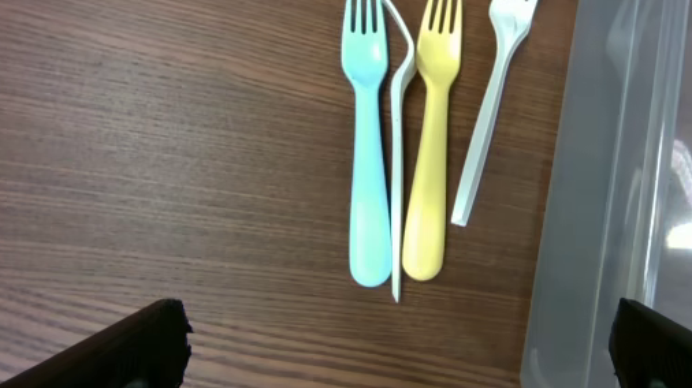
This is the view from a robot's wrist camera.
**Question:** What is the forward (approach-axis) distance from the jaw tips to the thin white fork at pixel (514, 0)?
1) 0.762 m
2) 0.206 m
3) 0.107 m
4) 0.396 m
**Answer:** 2

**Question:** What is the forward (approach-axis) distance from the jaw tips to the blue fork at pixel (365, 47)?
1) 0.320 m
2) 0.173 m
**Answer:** 2

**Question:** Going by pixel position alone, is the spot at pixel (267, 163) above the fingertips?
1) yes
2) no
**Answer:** 1

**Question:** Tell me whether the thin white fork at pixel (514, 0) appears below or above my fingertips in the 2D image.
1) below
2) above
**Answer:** 2

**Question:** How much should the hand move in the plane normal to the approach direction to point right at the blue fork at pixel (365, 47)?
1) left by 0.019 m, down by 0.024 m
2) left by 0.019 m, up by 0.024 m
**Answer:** 2

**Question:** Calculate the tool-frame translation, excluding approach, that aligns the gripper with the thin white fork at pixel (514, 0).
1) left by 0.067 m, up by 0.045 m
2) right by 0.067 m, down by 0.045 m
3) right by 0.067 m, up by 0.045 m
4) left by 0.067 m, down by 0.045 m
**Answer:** 3

